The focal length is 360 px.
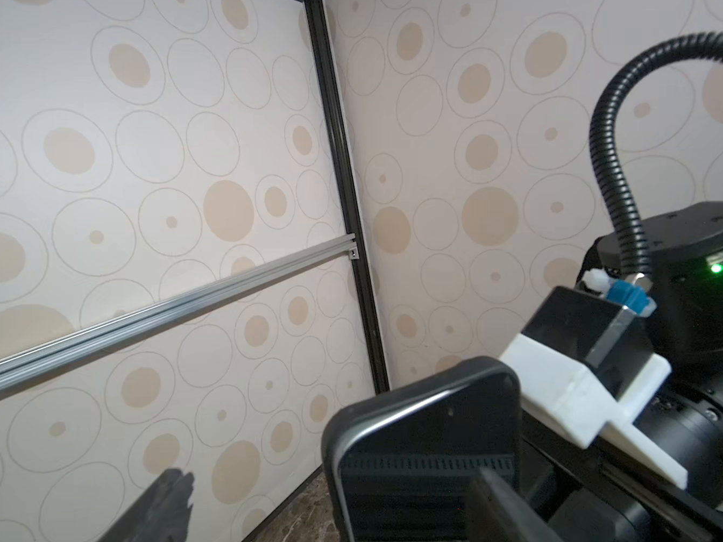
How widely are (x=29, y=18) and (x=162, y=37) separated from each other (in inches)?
6.94

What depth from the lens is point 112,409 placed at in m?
0.497

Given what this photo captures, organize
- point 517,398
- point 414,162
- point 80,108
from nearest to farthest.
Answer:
point 517,398, point 80,108, point 414,162

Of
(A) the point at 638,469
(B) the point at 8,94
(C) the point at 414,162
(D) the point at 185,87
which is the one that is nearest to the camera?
(A) the point at 638,469

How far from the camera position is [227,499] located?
2.093 ft

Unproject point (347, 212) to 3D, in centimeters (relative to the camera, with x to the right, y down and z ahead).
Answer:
(-4.0, -13.2, 89.2)

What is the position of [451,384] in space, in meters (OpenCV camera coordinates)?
(0.029, 0.036, 0.123)

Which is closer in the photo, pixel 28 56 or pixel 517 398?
pixel 517 398

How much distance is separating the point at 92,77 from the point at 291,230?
16.05 inches

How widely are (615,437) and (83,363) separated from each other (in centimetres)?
58.8

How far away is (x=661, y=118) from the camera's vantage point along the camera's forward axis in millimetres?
553

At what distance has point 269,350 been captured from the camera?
72.1 cm

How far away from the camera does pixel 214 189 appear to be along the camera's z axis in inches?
25.06

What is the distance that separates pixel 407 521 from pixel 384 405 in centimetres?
4.1

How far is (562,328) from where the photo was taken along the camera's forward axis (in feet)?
0.471

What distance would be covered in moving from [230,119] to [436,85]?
398mm

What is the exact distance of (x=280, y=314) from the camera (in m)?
0.744

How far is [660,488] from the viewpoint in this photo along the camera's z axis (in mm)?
161

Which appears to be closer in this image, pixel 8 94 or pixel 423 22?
pixel 8 94

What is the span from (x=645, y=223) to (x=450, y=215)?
1.809 ft

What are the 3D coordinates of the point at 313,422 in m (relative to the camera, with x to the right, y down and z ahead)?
(-0.113, 0.324, 0.810)

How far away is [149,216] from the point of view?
0.545 meters

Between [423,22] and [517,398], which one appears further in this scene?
[423,22]
